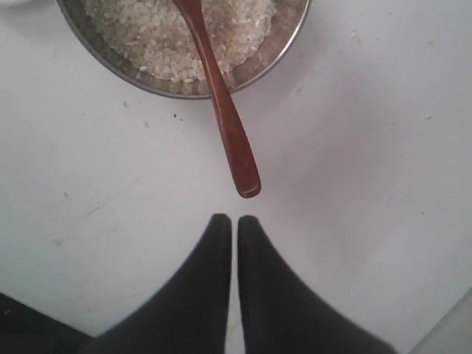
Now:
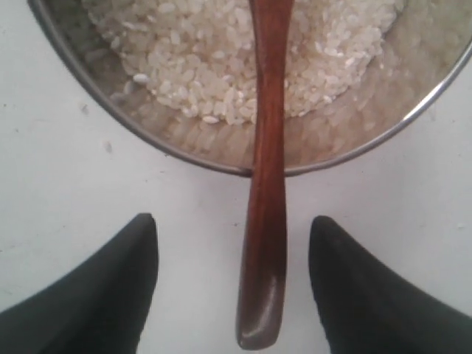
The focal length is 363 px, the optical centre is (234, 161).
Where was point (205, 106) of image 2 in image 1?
[183, 74]
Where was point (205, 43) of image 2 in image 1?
[169, 39]
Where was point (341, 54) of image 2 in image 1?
[249, 20]
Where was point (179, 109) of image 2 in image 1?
[169, 79]
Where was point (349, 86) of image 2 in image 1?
[265, 37]
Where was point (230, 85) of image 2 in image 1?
[193, 58]
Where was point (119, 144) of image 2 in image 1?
[151, 120]
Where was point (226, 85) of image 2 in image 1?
[190, 59]
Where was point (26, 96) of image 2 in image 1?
[92, 105]
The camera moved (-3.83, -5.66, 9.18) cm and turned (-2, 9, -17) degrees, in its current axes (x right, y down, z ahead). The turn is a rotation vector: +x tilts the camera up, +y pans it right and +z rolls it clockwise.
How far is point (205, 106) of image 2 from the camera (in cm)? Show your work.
Match in image 1: (183, 74)
Lens distortion: small
With the camera's turn undone = (183, 74) rotated by (2, -9, 17) degrees = (154, 38)
Disparity in y = 38 - 106 = -68 px
Pixels from centre = 38 - 161 = -123 px
Depth = (focal length * move down - pixels from centre * move ahead) / disparity = (363 * (-5.66) - (-123) * 9.18) / (-68) = (-2054.58 - (-1129.14)) / (-68) = -925.44 / (-68) = 13.6 cm
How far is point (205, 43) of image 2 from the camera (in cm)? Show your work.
Match in image 1: (169, 39)
Lens distortion: small
With the camera's turn undone = (169, 39) rotated by (2, -9, 17) degrees = (151, -3)
Disparity in x = 151 - 205 = -54 px
Pixels from centre = 151 - 234 = -83 px
Depth = (focal length * move right - pixels from centre * move ahead) / disparity = (363 * (-3.83) - (-83) * 9.18) / (-54) = (-1390.29 - (-761.94)) / (-54) = -628.35 / (-54) = 11.6 cm
